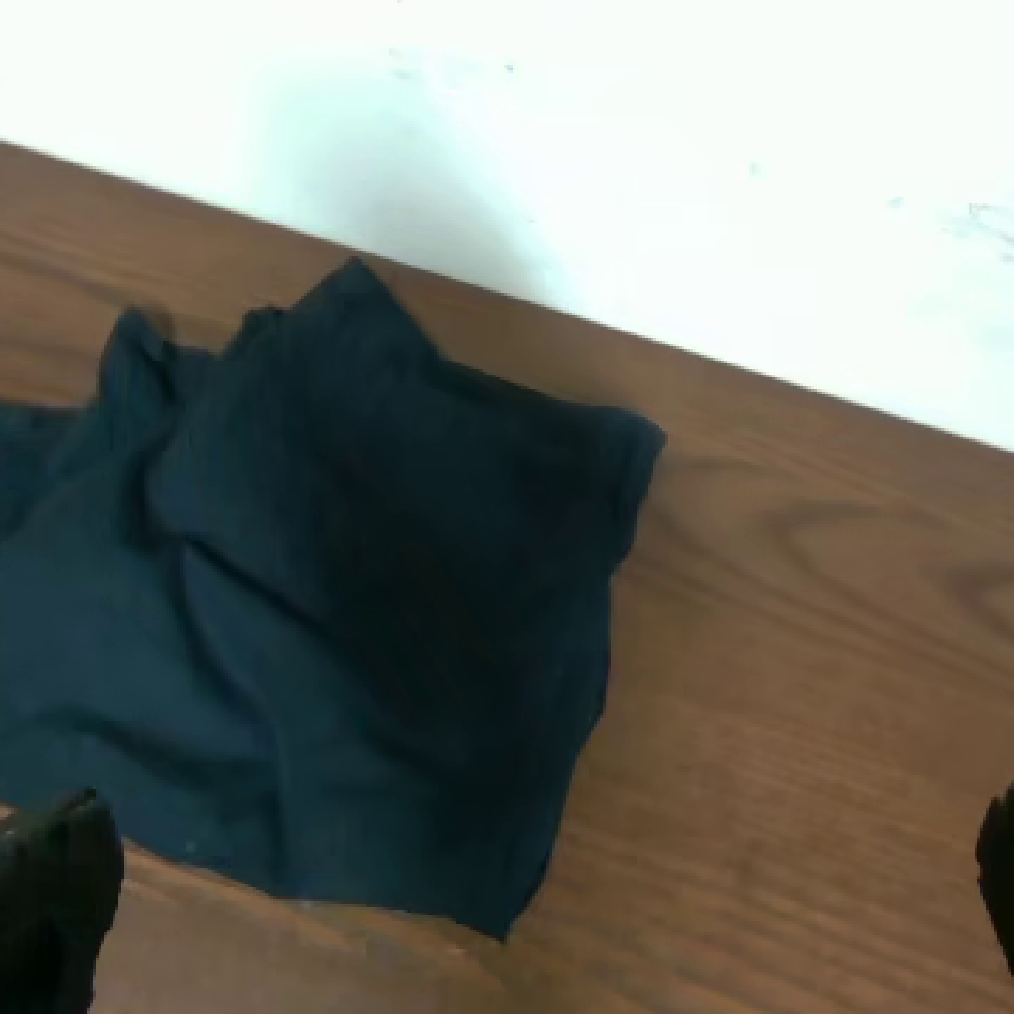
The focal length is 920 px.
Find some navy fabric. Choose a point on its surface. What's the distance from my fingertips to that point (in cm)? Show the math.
Where the fingertips would meet: pixel (544, 832), depth ≈ 9.5 cm
Navy fabric: pixel (254, 621), depth ≈ 37.9 cm
Ahead = object depth − fingertip depth = 37.9 − 9.5 = 28.4 cm
Right of the fingertips ≈ -12.3 cm
Down from the fingertips ≈ 1.3 cm
Total distance = √(ahead² + right² + down²) = √(28.4² + (-12.3)² + 1.3²) = 31.0 cm
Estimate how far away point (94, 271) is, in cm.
49.6
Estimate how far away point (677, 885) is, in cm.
40.5
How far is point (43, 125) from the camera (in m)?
0.510
